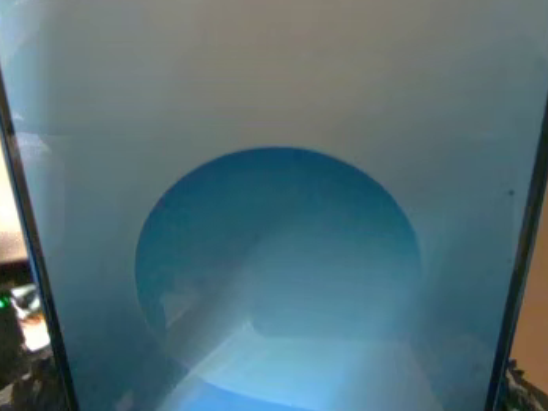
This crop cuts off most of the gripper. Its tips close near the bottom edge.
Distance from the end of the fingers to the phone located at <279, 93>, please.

5.6 centimetres

